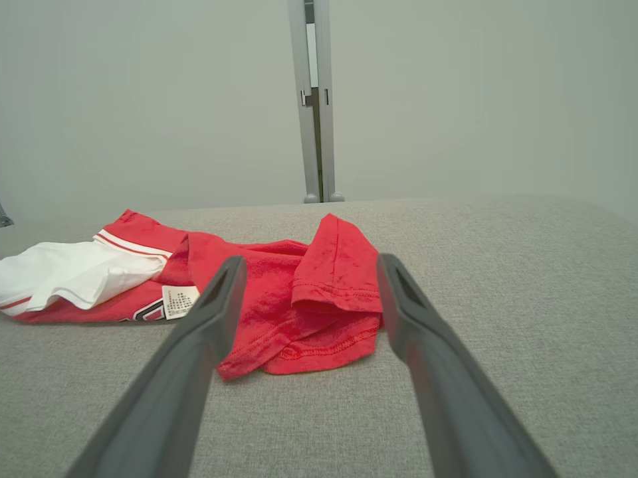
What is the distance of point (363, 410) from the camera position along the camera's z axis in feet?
0.713

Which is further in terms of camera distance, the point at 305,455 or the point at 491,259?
the point at 491,259

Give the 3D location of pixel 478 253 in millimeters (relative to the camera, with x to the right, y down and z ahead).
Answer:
(171, 16, 361)

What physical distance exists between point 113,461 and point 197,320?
35mm

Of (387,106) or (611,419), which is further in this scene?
(387,106)

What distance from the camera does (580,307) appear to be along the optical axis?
28.5 cm

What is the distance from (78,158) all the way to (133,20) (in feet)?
1.330

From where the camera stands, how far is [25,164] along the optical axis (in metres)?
0.885

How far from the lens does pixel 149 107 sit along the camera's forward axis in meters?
0.809

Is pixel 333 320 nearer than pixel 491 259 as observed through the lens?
Yes

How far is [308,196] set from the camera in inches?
35.80

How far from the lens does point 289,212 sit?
0.492 meters

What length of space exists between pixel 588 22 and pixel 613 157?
328 millimetres

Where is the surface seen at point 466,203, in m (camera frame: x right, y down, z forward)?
(0.211, -0.050, 0.480)

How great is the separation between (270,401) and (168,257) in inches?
7.65

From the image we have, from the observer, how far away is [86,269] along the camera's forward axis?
1.074 feet

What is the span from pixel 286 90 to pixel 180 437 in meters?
0.830

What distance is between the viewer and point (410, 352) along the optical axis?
8.2 cm

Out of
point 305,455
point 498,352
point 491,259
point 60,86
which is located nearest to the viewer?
point 305,455

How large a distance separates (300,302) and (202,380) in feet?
0.588

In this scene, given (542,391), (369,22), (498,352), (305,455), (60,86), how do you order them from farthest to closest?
(60,86), (369,22), (498,352), (542,391), (305,455)

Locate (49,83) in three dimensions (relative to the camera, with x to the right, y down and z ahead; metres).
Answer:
(-0.695, -0.402, 0.783)

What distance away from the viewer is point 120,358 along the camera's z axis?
10.20 inches
